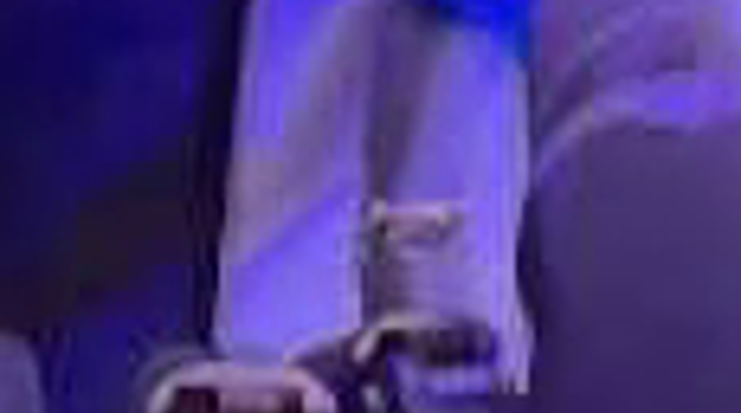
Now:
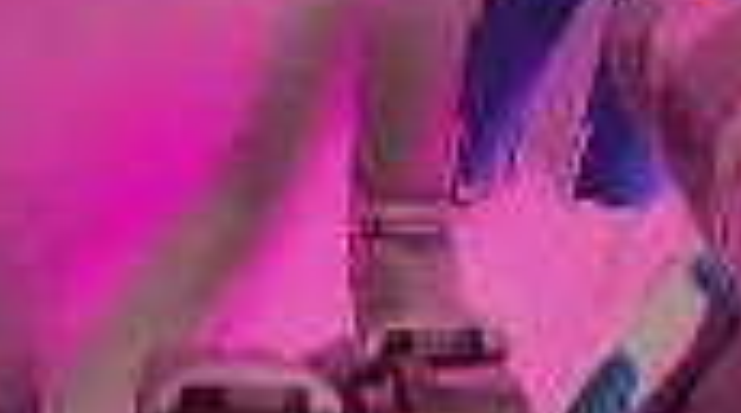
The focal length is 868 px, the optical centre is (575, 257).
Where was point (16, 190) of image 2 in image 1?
out of view
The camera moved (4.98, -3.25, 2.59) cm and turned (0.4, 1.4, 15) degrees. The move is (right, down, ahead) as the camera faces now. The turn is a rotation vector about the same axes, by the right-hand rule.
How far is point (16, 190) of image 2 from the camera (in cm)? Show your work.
In image 1: out of view, so can't triangulate
Estimated depth ≈ 9.3 cm
